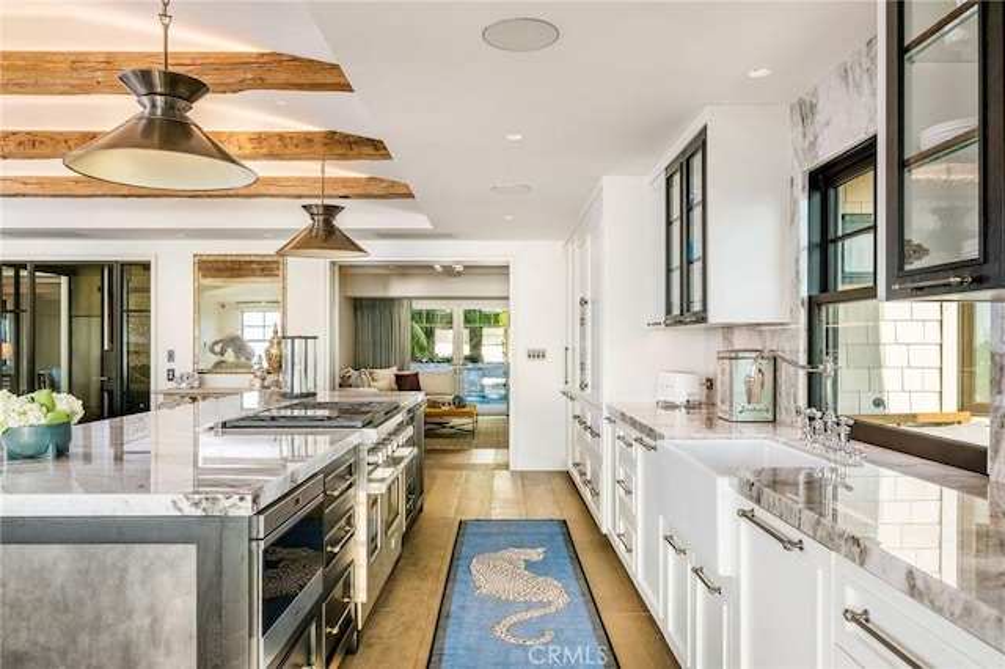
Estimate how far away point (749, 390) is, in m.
3.020
